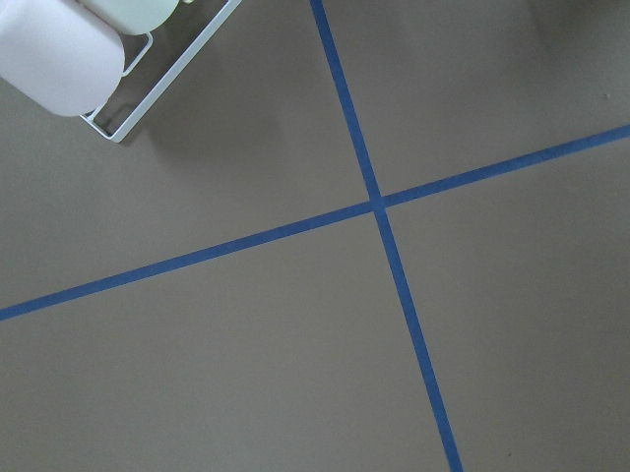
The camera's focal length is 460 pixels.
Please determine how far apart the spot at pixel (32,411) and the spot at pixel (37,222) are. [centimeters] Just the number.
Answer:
17.5
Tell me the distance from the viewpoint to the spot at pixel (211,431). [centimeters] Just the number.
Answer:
40.6
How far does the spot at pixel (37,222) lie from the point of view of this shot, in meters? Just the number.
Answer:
0.424
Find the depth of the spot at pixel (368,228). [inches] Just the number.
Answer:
15.7
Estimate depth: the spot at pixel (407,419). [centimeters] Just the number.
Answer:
39.2
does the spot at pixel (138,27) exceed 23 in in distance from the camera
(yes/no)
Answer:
no
